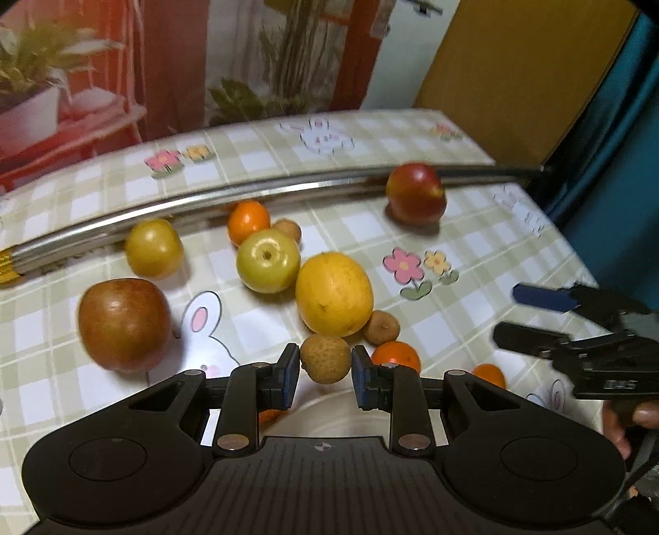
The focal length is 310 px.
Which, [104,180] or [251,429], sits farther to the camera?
[104,180]

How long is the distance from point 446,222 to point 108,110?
546 mm

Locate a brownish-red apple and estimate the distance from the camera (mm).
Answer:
[125,324], 147 mm

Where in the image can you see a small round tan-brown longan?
(325, 358)

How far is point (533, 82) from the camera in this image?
37.8 cm

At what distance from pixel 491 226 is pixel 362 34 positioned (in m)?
0.480

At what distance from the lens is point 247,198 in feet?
0.836

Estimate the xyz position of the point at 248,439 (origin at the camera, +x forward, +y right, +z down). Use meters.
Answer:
(0.062, -0.017, 0.037)

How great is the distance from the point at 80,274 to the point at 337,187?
9.98 inches

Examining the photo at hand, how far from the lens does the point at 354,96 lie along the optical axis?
24.66 inches

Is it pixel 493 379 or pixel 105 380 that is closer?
pixel 105 380

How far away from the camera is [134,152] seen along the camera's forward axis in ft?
0.968

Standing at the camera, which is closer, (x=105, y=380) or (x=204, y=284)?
(x=105, y=380)

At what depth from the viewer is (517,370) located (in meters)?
0.248

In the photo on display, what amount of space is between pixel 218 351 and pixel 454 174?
1.131ft

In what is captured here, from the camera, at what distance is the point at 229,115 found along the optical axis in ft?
1.707

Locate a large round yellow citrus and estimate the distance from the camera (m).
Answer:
(335,299), 0.192 m

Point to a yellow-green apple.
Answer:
(268,260)

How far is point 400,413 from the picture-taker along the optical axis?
7.3cm

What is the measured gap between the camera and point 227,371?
198 millimetres

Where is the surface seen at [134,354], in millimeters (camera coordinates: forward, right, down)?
(153, -111, 45)
